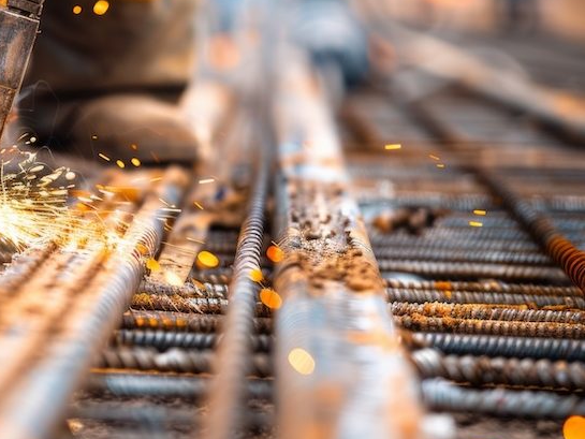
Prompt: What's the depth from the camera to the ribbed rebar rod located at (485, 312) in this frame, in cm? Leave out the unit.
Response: 88.7

